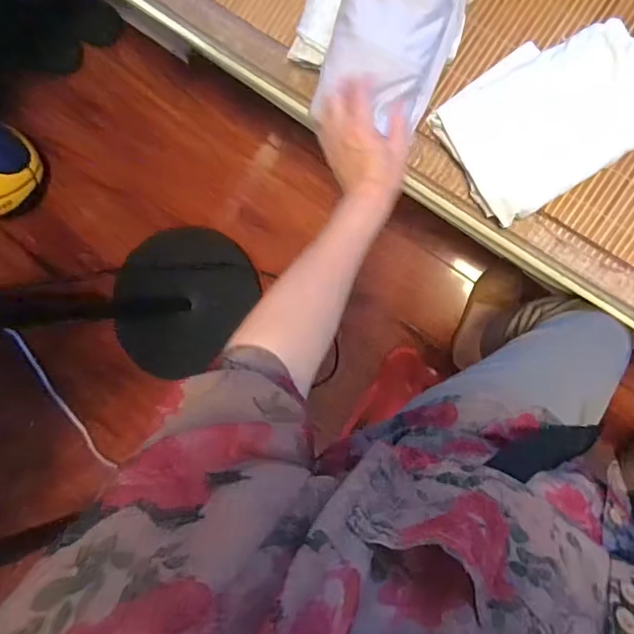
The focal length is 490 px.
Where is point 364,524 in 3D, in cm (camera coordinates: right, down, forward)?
(2.5, 9.5, 24.3)

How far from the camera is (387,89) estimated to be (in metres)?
0.54

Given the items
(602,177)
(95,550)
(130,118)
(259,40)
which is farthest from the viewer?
(130,118)

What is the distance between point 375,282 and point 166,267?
449 millimetres

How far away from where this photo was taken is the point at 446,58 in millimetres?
553

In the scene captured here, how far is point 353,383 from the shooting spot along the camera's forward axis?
3.486 ft

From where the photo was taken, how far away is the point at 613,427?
0.96m

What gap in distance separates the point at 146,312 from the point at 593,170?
91.9cm

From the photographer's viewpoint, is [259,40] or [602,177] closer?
[602,177]

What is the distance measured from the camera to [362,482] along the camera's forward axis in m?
0.27

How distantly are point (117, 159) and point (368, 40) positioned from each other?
0.93 metres

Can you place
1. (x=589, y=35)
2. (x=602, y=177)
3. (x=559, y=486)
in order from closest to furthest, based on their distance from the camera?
(x=559, y=486) < (x=589, y=35) < (x=602, y=177)

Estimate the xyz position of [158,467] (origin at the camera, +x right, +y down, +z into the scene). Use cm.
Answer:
(-6.8, 6.5, 24.8)

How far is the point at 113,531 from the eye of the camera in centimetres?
21.4

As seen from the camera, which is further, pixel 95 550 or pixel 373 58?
pixel 373 58

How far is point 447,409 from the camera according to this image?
51.5 cm

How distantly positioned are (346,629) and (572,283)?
19.04 inches

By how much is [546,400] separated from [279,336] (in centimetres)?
30.3

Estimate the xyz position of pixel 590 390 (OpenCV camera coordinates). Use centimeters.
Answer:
(30.9, 8.1, 52.6)

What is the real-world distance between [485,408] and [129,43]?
118.8cm

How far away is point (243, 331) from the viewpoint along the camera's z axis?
16.53 inches

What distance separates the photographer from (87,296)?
1111 millimetres

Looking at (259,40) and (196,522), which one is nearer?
(196,522)
